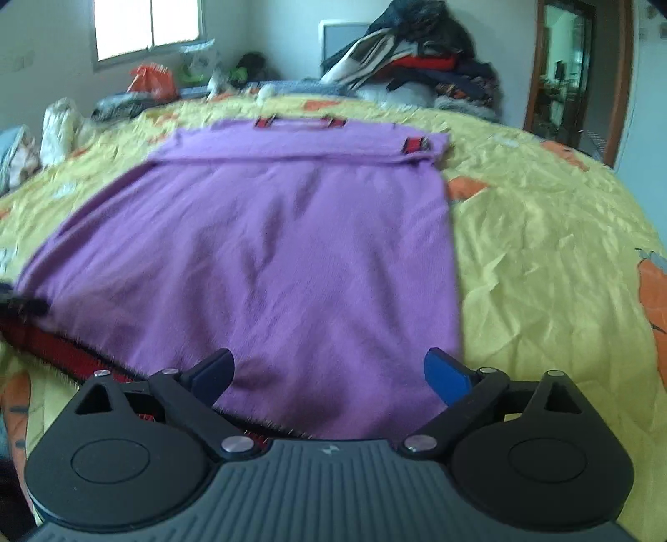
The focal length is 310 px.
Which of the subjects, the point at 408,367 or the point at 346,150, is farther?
the point at 346,150

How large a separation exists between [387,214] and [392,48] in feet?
6.407

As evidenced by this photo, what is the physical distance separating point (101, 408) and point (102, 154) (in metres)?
0.701

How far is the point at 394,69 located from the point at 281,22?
152.7 centimetres

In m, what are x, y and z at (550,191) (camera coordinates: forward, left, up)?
(0.316, -0.283, 0.113)

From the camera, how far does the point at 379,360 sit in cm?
15.3

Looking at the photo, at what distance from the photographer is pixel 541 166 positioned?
39.0cm

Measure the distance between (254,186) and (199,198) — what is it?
6.0cm

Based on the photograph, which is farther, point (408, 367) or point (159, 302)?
point (159, 302)

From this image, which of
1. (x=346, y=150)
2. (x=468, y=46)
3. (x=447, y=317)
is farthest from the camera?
(x=468, y=46)

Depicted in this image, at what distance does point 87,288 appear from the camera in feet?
0.629

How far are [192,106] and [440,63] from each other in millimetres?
1565

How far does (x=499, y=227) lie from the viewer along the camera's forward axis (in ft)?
0.819

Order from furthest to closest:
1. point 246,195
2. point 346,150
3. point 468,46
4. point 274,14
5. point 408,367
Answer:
point 274,14 > point 468,46 > point 346,150 > point 246,195 > point 408,367

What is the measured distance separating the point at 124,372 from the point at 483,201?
0.330 m

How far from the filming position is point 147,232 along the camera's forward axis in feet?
0.833

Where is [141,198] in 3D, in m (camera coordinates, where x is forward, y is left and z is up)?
(0.318, 0.229, 0.097)

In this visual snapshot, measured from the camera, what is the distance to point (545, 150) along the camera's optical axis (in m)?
0.468

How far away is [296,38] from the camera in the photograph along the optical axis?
2.279 m

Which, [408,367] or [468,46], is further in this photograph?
[468,46]

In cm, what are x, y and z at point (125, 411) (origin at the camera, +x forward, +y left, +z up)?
(6.1, 5.2, -3.4)

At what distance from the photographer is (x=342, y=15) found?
1.954m

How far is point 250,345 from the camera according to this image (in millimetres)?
162
